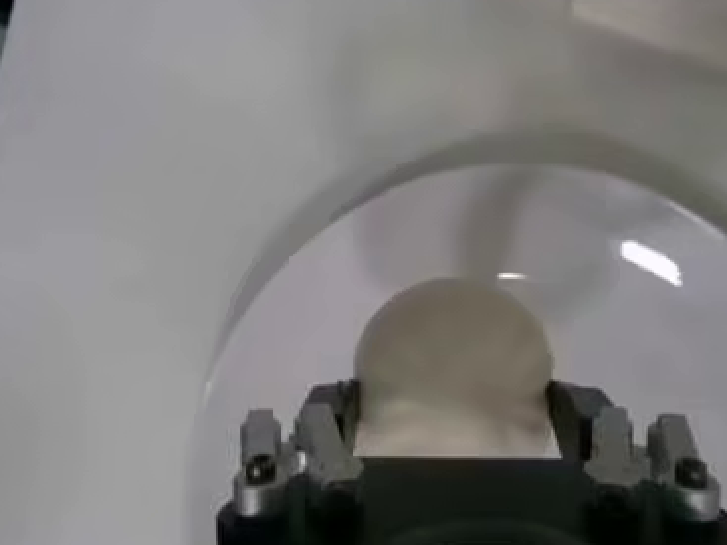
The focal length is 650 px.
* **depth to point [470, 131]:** 32.6 cm
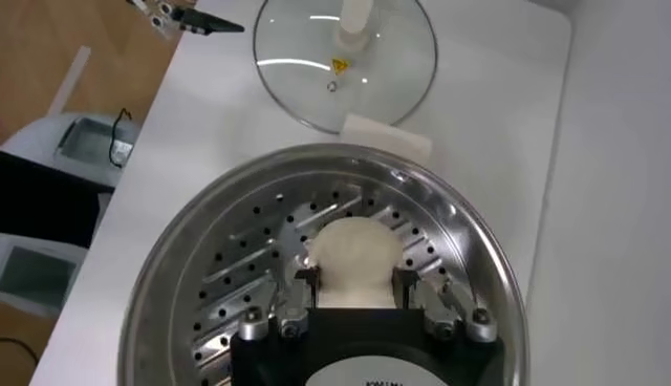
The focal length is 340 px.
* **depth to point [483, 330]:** 14.0 cm
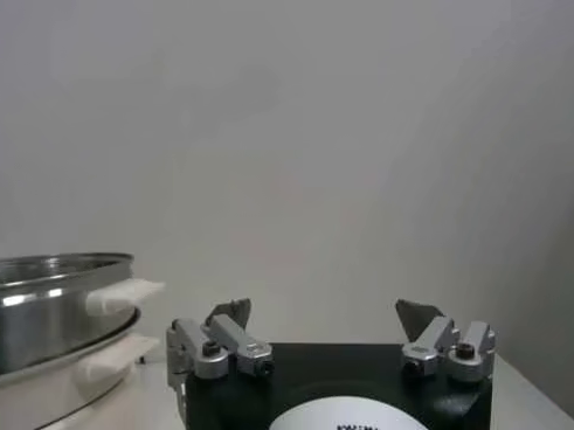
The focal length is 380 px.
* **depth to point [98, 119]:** 70.3 cm
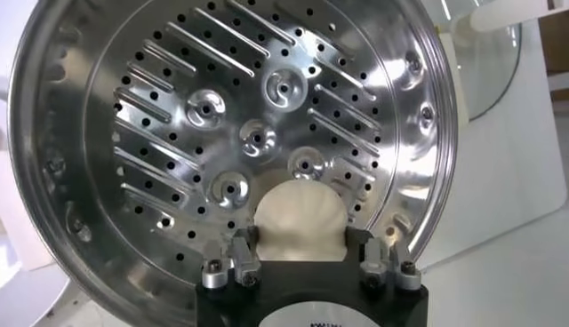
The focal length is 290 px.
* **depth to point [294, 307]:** 12.4 cm
